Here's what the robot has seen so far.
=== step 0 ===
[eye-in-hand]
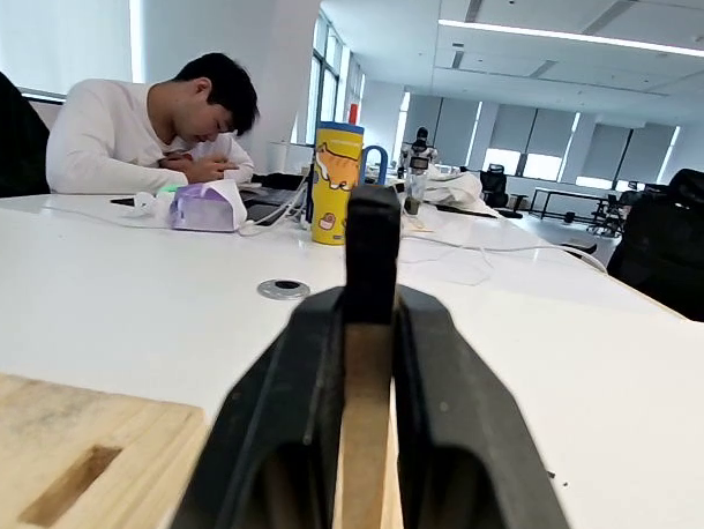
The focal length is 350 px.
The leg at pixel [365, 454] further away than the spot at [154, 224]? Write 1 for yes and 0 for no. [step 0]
0
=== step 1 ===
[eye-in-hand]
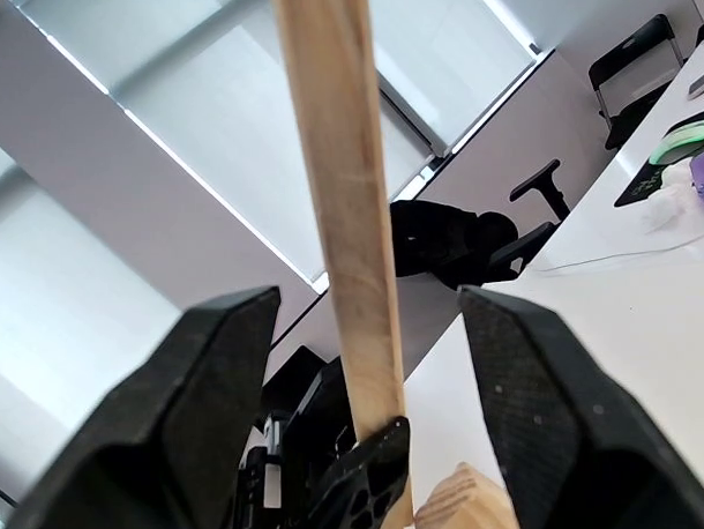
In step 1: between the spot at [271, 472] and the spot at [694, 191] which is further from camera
The spot at [694, 191] lies farther out.
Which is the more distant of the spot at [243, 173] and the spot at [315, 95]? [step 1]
Probably the spot at [243, 173].
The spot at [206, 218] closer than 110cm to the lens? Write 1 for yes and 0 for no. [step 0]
1
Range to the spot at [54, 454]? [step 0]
The spot at [54, 454] sits about 12.0cm away.
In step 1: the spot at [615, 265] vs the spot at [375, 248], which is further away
Looks like the spot at [615, 265].
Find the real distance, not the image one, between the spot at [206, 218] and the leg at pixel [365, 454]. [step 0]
Around 53.0cm.
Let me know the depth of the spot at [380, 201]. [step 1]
9.0cm or so.
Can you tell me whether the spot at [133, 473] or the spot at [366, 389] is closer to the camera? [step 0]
The nearer one is the spot at [366, 389].
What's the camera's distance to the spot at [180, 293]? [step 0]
Depth: 31.3cm.
